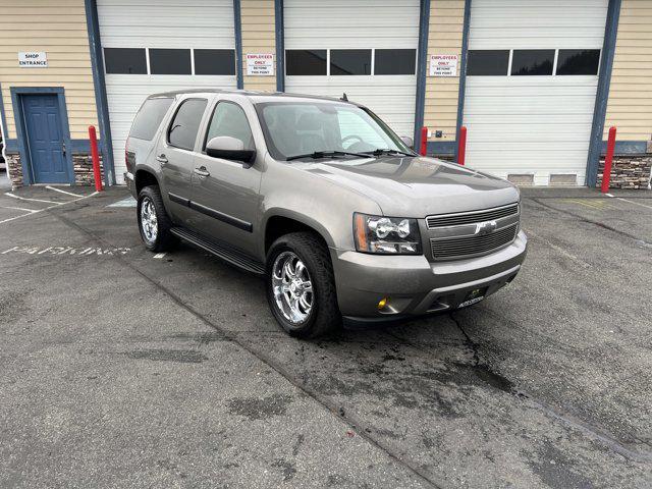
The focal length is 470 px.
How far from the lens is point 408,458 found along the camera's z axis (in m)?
2.44

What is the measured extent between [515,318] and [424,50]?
9.00m

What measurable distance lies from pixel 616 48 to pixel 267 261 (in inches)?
464

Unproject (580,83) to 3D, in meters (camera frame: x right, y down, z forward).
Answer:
(6.40, -4.07, 11.83)

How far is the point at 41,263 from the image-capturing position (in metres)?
5.69

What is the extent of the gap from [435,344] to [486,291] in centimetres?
59

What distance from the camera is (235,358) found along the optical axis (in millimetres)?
3432

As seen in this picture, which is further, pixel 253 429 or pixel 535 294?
pixel 535 294

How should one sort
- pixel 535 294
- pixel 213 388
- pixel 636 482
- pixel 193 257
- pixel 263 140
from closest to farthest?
pixel 636 482 → pixel 213 388 → pixel 263 140 → pixel 535 294 → pixel 193 257

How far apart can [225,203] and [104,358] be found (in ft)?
5.33

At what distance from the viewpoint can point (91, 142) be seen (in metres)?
11.5

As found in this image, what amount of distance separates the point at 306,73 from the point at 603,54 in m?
7.41

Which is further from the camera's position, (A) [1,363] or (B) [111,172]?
(B) [111,172]

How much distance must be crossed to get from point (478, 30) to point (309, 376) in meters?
11.1

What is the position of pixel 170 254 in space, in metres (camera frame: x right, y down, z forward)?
(-2.00, 0.12, 6.04)

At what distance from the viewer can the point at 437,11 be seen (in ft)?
36.8

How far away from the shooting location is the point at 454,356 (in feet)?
11.5

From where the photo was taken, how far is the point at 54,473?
2.31m

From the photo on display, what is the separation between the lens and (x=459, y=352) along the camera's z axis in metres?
3.56

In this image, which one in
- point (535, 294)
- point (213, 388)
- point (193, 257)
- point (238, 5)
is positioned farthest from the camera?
point (238, 5)

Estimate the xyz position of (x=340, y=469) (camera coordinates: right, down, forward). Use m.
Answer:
(0.07, 1.13, 2.37)

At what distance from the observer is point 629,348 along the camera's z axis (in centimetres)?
367
